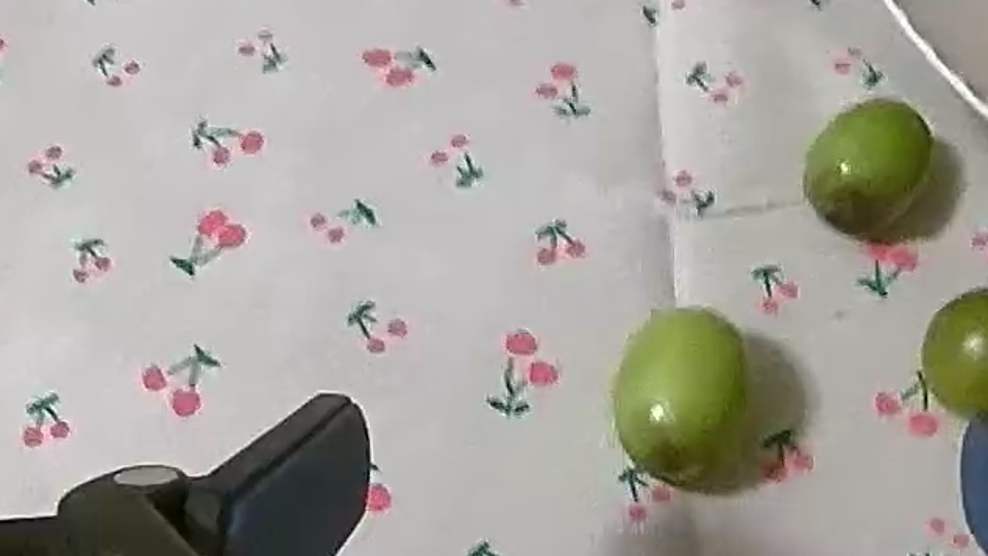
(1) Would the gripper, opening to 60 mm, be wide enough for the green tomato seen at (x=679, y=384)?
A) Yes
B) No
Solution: A
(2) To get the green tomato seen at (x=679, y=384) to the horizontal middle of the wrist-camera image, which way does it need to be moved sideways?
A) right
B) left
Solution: B
